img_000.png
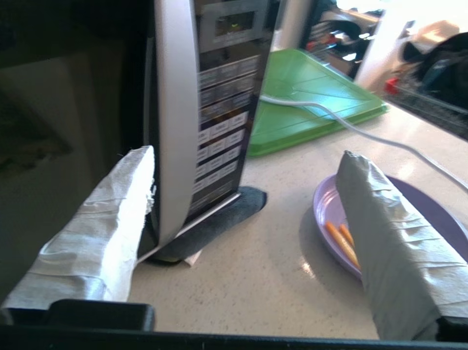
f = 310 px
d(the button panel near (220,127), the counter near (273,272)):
184 mm.
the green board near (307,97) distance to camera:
642 mm.
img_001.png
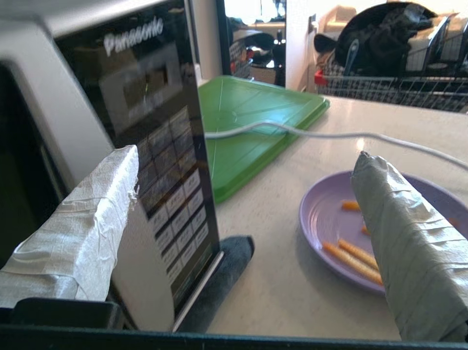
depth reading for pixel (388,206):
101 mm.
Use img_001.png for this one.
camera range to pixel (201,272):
311 mm.
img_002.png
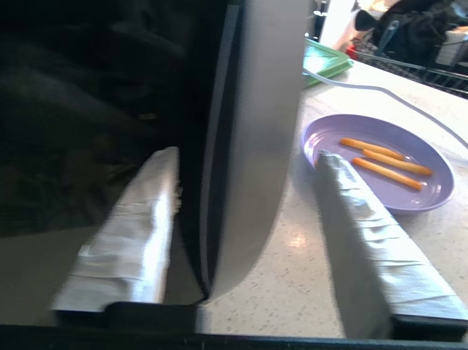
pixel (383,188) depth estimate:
418 mm.
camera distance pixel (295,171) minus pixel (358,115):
-72 mm.
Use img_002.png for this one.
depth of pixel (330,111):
568 mm.
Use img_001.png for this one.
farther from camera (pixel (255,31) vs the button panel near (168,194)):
Pixel (255,31).
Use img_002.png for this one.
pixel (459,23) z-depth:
1044 mm.
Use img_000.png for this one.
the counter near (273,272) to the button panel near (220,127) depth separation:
84 mm.
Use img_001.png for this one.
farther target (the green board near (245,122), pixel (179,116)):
The green board near (245,122).
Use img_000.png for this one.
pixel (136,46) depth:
175 mm.
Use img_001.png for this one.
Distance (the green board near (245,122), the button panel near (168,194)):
410 mm.
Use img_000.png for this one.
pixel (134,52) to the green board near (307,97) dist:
515 mm.
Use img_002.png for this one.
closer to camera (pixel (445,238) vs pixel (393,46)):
Pixel (445,238).
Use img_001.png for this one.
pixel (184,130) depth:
218 mm.
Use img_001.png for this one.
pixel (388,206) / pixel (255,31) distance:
1478 mm.
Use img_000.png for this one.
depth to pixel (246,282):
345 mm.
